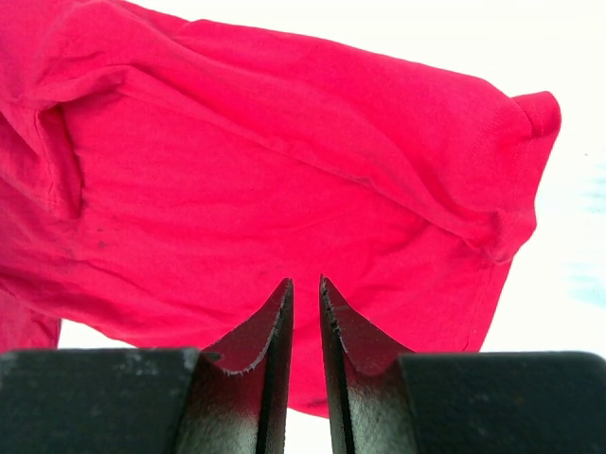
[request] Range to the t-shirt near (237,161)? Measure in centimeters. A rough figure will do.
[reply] Looks like 32 cm.
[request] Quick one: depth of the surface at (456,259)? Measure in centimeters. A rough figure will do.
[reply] 28 cm from the camera.
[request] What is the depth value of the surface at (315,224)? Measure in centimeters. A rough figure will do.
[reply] The surface at (315,224) sits about 31 cm away.
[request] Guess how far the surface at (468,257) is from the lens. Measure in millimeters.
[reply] Somewhere near 285 mm.
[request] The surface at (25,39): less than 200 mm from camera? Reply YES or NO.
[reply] NO
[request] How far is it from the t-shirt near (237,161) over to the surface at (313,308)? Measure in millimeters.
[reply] About 143 mm.
